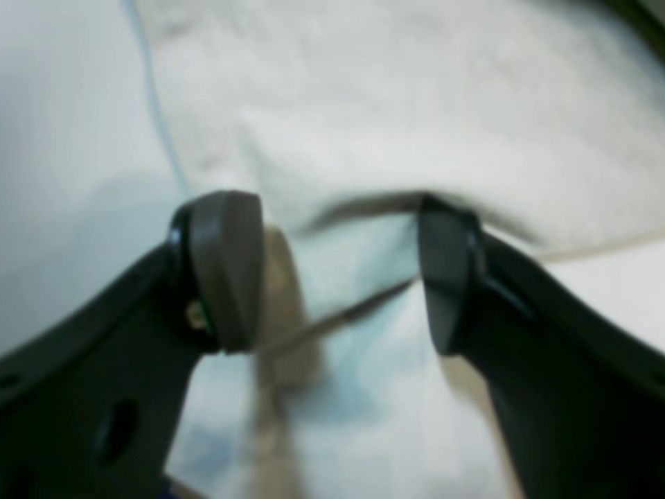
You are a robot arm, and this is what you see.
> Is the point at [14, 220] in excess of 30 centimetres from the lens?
No.
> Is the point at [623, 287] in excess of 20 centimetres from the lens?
No.
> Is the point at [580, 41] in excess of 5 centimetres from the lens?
Yes.
